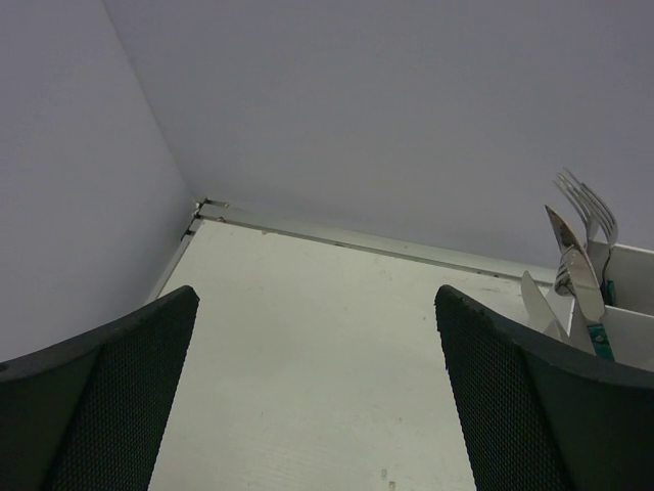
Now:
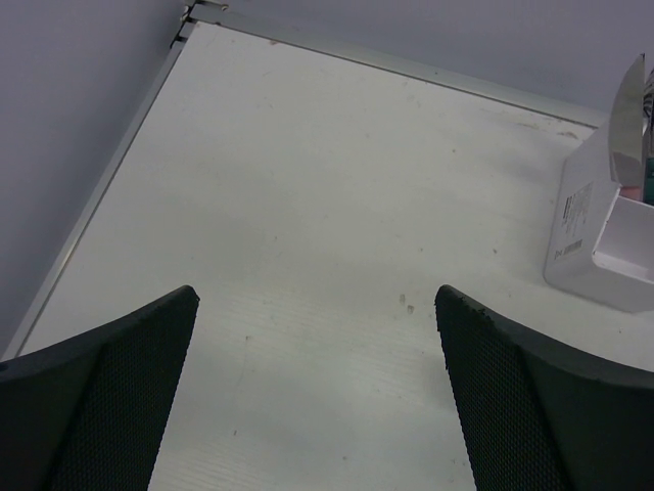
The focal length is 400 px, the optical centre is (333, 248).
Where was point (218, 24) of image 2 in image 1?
[221, 219]
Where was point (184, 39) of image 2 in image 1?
[193, 233]
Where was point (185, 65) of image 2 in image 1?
[191, 256]
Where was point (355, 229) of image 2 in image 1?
[336, 401]
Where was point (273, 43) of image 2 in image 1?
[264, 233]
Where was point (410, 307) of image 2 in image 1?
[392, 482]
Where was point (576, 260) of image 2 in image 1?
hidden
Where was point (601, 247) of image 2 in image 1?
hidden
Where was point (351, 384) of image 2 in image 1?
out of view
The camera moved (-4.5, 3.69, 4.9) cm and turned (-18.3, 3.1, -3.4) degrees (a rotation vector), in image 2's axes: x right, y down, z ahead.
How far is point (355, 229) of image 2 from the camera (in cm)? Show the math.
Same point in image 1: (336, 401)
Lens distortion: small
With the camera's turn undone = (336, 401) rotated by (18.3, -3.1, 3.4) degrees = (310, 266)
Disparity in x = 310 - 355 = -45 px
Pixels from centre = 310 - 333 = -23 px
Depth = (focal length * move right - pixels from centre * move ahead) / disparity = (400 * (-4.5) - (-23) * 4.9) / (-45) = (-1800 - (-112.7)) / (-45) = -1687.3 / (-45) = 37.5 cm
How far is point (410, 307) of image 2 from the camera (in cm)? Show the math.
Same point in image 1: (392, 482)
Lens distortion: small
With the camera's turn undone = (392, 482) rotated by (18.3, -3.1, 3.4) degrees = (356, 335)
Disparity in x = 356 - 410 = -54 px
Pixels from centre = 356 - 333 = 23 px
Depth = (focal length * move right - pixels from centre * move ahead) / disparity = (400 * (-4.5) - 23 * 4.9) / (-54) = (-1800 - 112.7) / (-54) = -1912.7 / (-54) = 35.4 cm
